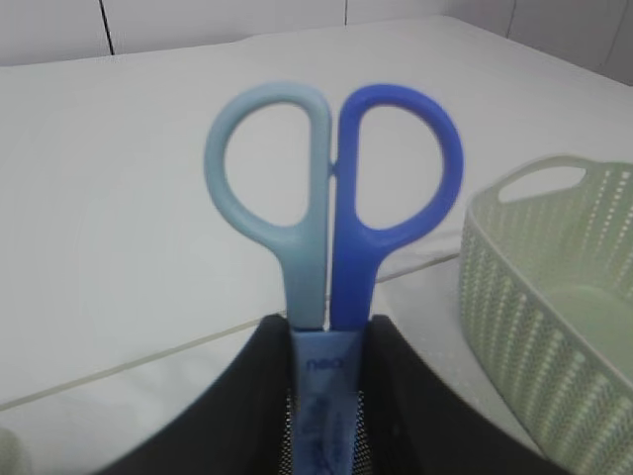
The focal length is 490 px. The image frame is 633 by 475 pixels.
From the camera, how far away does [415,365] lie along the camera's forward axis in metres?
0.092

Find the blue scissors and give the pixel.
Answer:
(331, 198)

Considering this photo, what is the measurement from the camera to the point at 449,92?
0.640 metres

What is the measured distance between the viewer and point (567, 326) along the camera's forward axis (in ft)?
0.662

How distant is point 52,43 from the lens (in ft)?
2.300

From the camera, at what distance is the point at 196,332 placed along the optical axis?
309 millimetres

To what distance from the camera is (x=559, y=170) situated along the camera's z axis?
1.570 ft

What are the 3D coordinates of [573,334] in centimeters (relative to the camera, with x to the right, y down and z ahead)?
(10.4, 4.6, 20.0)

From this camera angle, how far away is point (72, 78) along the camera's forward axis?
0.648m

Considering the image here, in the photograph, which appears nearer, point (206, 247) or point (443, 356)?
point (443, 356)

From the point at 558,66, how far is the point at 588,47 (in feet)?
1.938

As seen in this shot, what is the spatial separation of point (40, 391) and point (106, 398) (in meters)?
0.038

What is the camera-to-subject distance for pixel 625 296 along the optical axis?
1.094 ft

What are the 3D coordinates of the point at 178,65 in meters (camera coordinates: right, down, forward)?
(-0.196, -0.220, 0.695)

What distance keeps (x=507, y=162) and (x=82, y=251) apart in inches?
15.66

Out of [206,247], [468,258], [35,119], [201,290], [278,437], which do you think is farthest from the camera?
[35,119]

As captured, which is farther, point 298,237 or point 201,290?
point 201,290

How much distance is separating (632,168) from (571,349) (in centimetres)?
16.8
